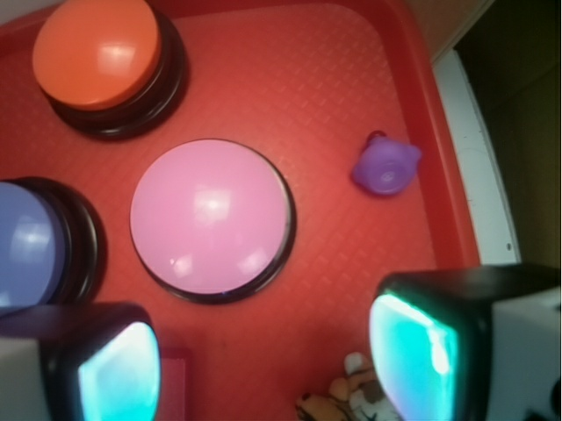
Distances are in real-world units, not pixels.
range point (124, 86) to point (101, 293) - 111 millimeters
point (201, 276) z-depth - 127 millimeters
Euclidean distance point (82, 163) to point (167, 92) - 65 millimeters
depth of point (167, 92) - 159 millimeters
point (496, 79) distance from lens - 185 millimeters
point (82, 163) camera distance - 165 millimeters
